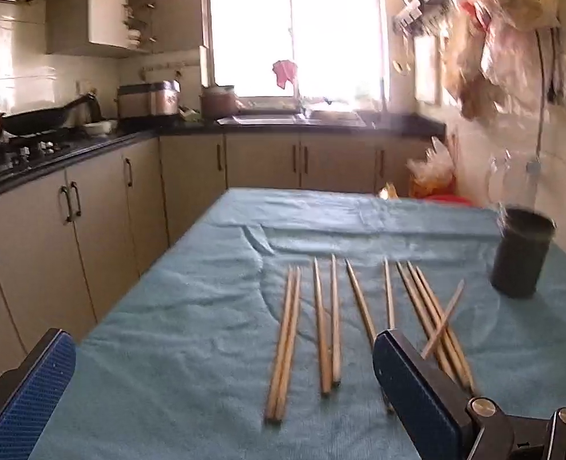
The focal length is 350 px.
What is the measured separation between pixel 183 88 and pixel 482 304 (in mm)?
2160

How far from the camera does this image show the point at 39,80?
4.412 ft

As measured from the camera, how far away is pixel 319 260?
0.480 meters

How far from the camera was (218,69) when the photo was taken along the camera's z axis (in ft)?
6.998

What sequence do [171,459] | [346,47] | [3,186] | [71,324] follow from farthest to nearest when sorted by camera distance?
[346,47] > [71,324] > [3,186] > [171,459]

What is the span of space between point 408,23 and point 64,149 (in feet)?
5.849

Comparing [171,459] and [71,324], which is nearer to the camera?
[171,459]

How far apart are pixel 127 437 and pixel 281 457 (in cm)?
10.8

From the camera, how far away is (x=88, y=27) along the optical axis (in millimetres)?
1295

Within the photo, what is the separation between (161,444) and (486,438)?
0.215 metres

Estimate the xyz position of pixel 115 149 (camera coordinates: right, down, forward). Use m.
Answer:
(-0.671, -0.334, 1.287)

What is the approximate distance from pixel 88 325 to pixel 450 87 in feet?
5.449

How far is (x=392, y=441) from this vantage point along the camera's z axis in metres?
0.211

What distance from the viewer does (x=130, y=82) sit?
208.6 cm

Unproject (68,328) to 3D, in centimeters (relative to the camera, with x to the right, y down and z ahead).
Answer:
(-74.8, 35.8, 104.6)

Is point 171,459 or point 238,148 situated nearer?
point 171,459

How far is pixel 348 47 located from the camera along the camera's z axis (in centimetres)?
198.3

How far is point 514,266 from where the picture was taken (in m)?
0.383

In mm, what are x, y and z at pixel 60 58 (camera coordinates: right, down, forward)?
(-1173, -957, 1476)

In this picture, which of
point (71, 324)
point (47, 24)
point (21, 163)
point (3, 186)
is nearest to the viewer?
point (3, 186)

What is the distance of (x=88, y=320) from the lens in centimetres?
117.3

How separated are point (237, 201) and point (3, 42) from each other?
1.426m

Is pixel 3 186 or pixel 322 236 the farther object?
pixel 3 186
